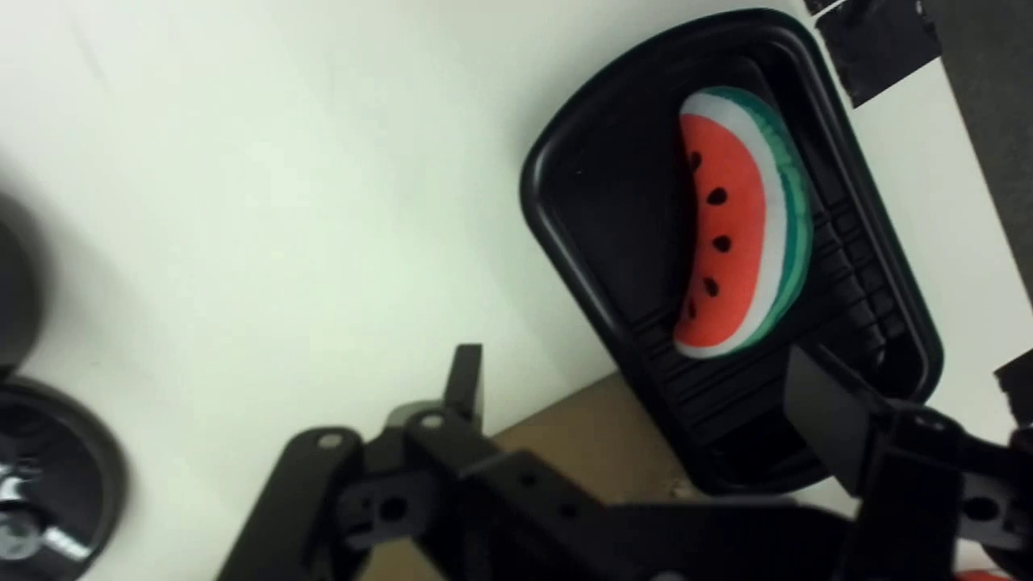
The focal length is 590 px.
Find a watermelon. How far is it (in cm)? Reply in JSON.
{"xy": [742, 234], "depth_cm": 27.6}
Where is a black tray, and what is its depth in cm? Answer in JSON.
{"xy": [622, 201], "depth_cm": 30.1}
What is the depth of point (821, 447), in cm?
14.4
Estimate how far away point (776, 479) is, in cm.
32.3
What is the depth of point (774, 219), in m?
0.269
